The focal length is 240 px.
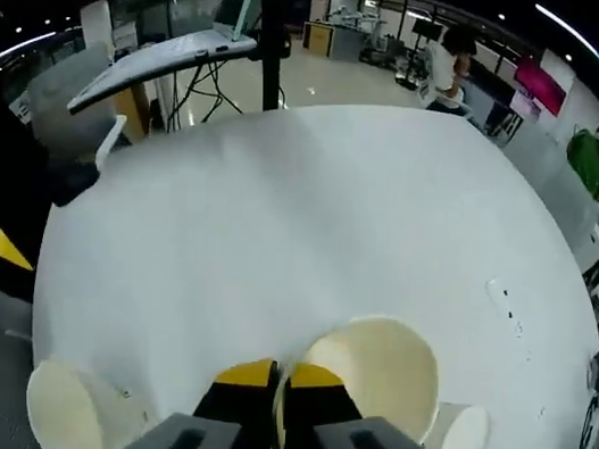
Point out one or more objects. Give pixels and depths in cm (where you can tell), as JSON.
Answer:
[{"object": "upright cup", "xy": [73, 424]}, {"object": "stand", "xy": [185, 49], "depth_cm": 23.7}, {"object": "held cup", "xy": [373, 367]}]

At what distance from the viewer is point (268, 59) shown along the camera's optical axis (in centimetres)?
38.4

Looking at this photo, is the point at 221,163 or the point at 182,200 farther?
the point at 221,163

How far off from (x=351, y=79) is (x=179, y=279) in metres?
3.628

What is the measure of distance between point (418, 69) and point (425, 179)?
176.21 inches

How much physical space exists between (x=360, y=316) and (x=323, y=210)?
13.0 centimetres

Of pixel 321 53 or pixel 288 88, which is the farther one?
pixel 321 53

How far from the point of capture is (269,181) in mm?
303

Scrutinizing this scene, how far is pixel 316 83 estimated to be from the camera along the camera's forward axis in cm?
257.8

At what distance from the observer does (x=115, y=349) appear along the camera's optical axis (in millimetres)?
149

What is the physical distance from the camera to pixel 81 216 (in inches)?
9.20

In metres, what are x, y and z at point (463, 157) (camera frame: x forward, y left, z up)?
(0.459, -0.395, 0.168)

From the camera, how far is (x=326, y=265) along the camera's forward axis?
237mm

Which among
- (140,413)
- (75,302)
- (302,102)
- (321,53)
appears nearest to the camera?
(140,413)

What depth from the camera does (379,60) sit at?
376.0 cm

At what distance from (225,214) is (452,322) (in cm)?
28.9

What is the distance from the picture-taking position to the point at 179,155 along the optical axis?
0.323 metres

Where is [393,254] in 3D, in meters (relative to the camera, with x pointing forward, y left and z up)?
(0.257, -0.109, -0.032)
